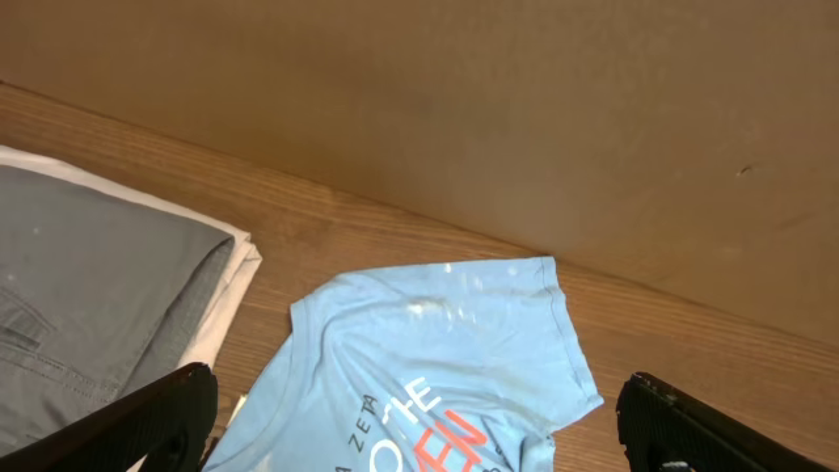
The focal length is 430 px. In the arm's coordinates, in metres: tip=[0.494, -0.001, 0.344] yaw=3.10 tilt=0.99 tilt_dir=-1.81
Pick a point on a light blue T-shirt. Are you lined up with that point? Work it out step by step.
Light blue T-shirt: pixel (426, 375)
Where the gripper would land if lowered vertically: (311, 448)
Error right in the image ≈ 0.109 m
Error up in the image ≈ 0.072 m
Image right, in the arm's axes = (cos(yaw), sin(yaw)) = (cos(3.10), sin(3.10)) = (-0.999, 0.042)
Image up, in the arm's axes = (-sin(yaw), cos(yaw)) = (-0.042, -0.999)
Move = error right × image right + error up × image up = 0.109 × (-0.999, 0.042) + 0.072 × (-0.042, -0.999) = (-0.112, -0.067) m
Goal = tip + move = (0.494, -0.001) + (-0.112, -0.067) = (0.382, -0.068) m
Length of the move = √((-0.112)² + (-0.067)²) = 0.131 m
Lined up (within 0.02 m)? 0.131 ≥ 0.02, so no
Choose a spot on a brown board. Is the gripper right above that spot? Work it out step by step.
Brown board: pixel (604, 130)
Where the gripper would land if lowered vertically: (311, 448)
Error right in the image ≈ 0.191 m
Error up in the image ≈ 0.230 m
Image right, in the arm's axes = (cos(yaw), sin(yaw)) = (cos(3.10), sin(3.10)) = (-0.999, 0.042)
Image up, in the arm's axes = (-sin(yaw), cos(yaw)) = (-0.042, -0.999)
Move = error right × image right + error up × image up = 0.191 × (-0.999, 0.042) + 0.230 × (-0.042, -0.999) = (-0.200, -0.222) m
Goal = tip + move = (0.494, -0.001) + (-0.200, -0.222) = (0.294, -0.223) m
Length of the move = √((-0.200)² + (-0.222)²) = 0.299 m
Lined up (within 0.02 m)? 0.299 ≥ 0.02, so no
